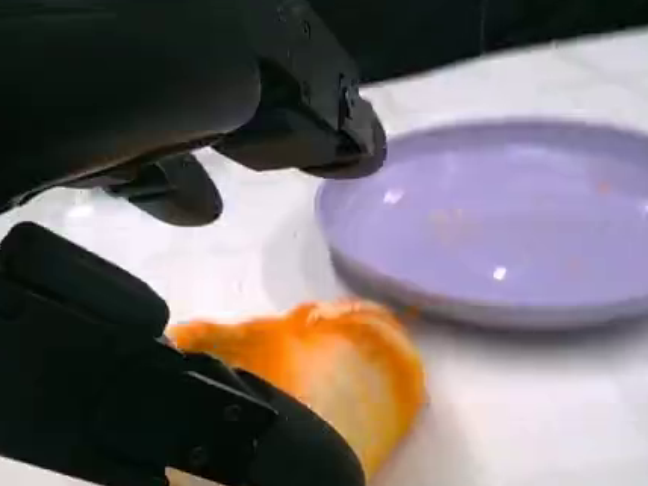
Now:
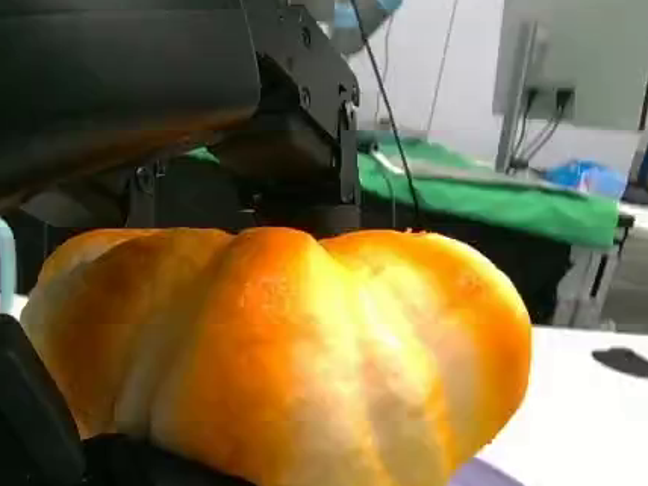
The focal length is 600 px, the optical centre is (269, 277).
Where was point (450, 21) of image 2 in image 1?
out of view
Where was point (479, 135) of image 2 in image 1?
out of view
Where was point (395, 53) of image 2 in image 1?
out of view
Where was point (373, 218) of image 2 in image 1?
out of view
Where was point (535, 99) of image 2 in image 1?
out of view
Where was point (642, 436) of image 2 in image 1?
out of view
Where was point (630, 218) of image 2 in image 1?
out of view
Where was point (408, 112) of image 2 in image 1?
out of view
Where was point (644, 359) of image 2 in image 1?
out of view
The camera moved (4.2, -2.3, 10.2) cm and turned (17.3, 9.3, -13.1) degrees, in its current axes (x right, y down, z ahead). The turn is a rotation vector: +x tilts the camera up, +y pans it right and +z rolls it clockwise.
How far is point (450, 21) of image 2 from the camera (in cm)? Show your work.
In image 1: out of view, so can't triangulate
Depth by eye ≈ 203.1 cm
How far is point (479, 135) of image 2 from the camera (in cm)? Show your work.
In image 1: out of view, so can't triangulate
Depth by eye ≈ 218.6 cm
